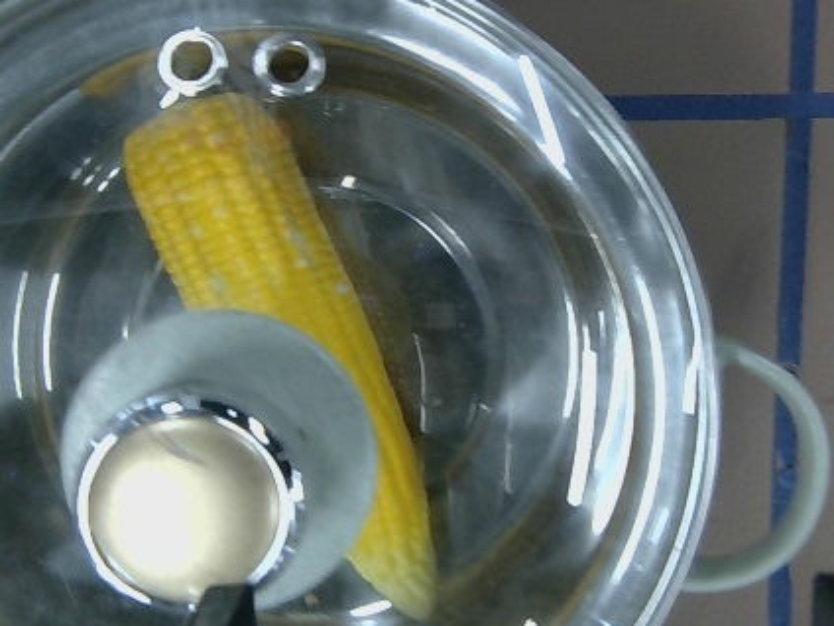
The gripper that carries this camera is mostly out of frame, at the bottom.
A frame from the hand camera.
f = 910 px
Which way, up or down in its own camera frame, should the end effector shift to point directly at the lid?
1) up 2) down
1
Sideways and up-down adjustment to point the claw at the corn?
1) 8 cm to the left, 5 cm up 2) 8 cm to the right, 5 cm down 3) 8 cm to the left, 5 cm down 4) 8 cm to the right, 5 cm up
1
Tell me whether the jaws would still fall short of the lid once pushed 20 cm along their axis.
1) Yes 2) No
2
